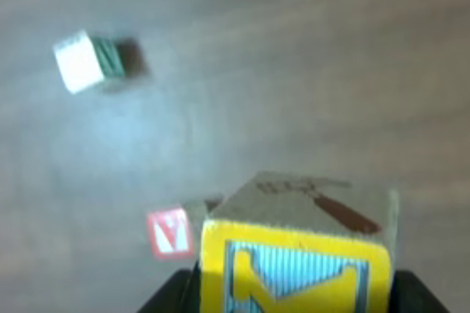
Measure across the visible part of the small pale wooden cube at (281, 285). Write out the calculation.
True span: about 2.9 cm
Edges: (201, 277), (388, 297)
Apparent span = sqrt((388 - 201)^2 + (297 - 277)^2) = 188 px
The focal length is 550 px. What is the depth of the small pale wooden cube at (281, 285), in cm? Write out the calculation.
Depth = focal length * true span / apparent span = 550 * 2.9 / 188 = 8.5 cm
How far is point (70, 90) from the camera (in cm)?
38.1
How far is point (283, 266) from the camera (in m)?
0.084
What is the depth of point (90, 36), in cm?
37.8
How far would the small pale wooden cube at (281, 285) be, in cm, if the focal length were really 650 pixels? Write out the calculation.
Depth = focal length * true span / apparent span = 650 * 2.9 / 188 = 10.0 cm
